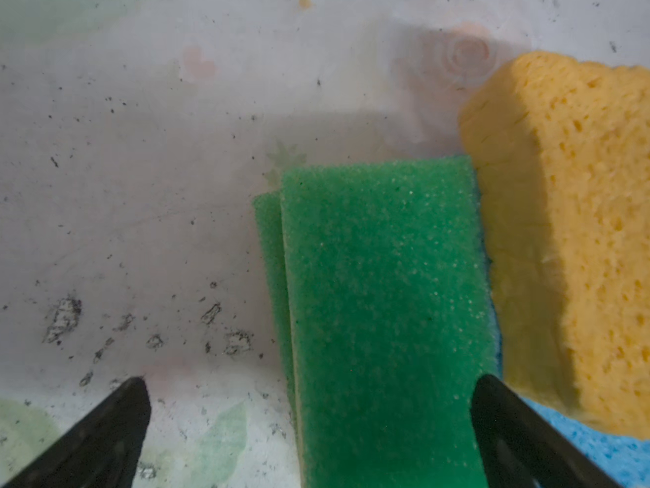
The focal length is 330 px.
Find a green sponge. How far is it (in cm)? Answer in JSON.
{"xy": [389, 291], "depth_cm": 10.4}
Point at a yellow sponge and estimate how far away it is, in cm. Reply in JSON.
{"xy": [566, 129], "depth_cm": 10.4}
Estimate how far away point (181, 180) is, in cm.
14.6
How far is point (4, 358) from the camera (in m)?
0.130
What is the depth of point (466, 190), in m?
0.112
